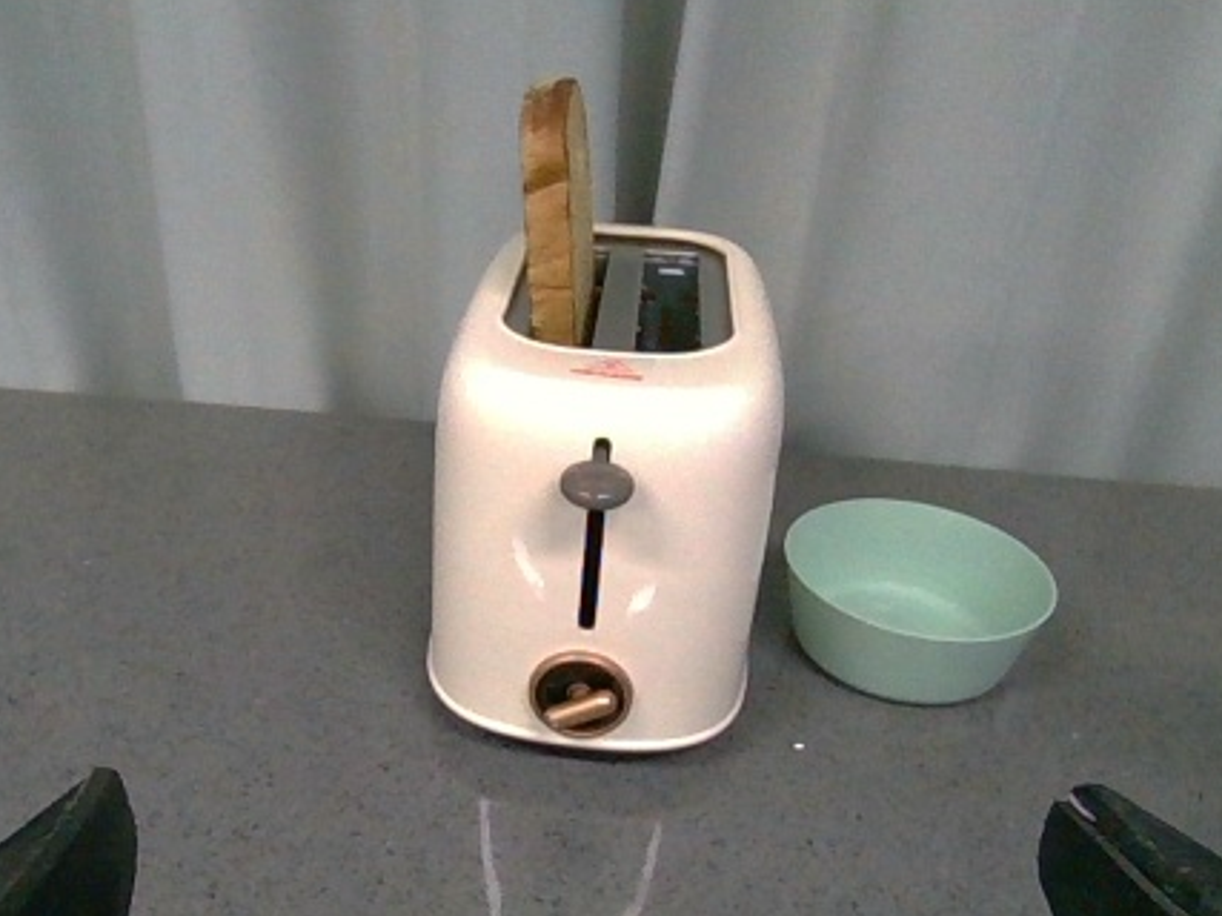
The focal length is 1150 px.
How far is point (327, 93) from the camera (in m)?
0.651
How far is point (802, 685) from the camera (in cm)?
51.1
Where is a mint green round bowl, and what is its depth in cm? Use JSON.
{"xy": [920, 602], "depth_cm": 56.2}
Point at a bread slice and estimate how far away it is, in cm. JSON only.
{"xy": [556, 161], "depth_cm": 41.1}
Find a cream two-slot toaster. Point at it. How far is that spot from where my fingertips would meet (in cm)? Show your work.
Where the fingertips would meet: at (576, 818), depth ~ 10.2 cm
Cream two-slot toaster: at (602, 468), depth ~ 36.7 cm
Ahead = object depth - fingertip depth = 36.7 - 10.2 = 26.5 cm
Right of the fingertips ~ 3.1 cm
Down from the fingertips ~ -5.6 cm
Straight-line distance = sqrt(ahead**2 + right**2 + down**2) = sqrt(26.5**2 + 3.1**2 + (-5.6)**2) = 27.3 cm
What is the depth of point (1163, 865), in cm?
8.5
